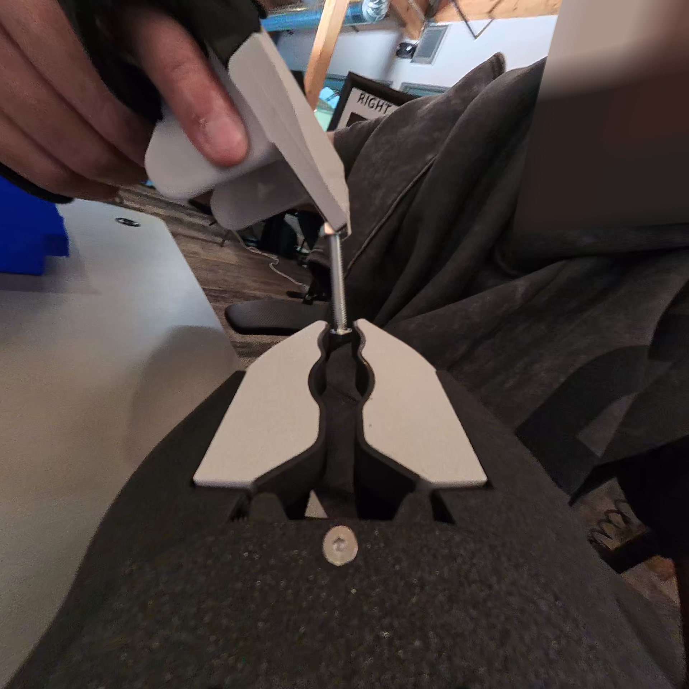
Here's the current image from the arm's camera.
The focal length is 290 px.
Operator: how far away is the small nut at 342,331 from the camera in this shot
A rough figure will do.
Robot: 12 centimetres
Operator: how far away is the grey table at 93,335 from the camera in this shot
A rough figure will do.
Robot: 26 centimetres
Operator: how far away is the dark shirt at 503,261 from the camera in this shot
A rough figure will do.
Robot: 29 centimetres
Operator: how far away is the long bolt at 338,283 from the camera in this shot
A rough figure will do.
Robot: 12 centimetres
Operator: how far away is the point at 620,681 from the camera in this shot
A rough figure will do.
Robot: 4 centimetres
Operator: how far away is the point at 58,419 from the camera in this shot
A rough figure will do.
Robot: 19 centimetres
